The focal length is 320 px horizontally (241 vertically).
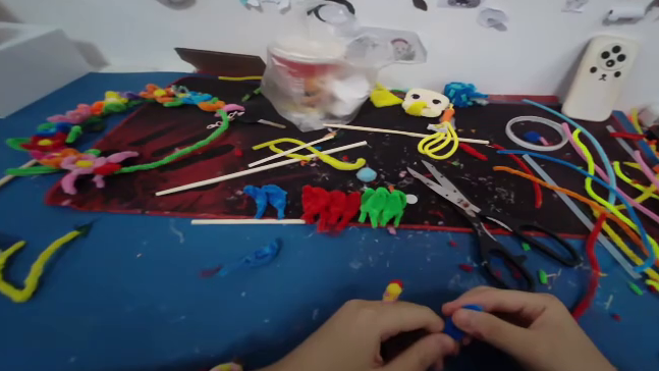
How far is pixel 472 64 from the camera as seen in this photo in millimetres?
453

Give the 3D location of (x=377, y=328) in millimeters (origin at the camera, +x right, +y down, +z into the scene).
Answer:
(32, 112, 221)

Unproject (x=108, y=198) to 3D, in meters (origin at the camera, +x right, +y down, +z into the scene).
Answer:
(-0.211, 0.011, 0.375)

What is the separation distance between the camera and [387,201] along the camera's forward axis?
33.8cm

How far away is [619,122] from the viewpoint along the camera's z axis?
43.6cm

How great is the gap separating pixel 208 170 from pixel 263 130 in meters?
0.092

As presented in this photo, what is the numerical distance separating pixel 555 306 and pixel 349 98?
33.2 centimetres

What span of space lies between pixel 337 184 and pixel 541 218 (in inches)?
9.05

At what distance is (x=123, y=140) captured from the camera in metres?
0.420

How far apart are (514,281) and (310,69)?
13.88 inches

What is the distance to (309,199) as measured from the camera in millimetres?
349

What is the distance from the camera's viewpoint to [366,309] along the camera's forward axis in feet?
0.762

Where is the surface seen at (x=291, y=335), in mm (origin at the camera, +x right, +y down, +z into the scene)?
(-24, 147, 293)

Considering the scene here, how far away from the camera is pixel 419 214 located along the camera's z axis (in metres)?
0.345

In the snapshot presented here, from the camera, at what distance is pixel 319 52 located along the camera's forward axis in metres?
0.330

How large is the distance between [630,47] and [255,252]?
2.015 ft

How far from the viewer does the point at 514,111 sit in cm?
47.0
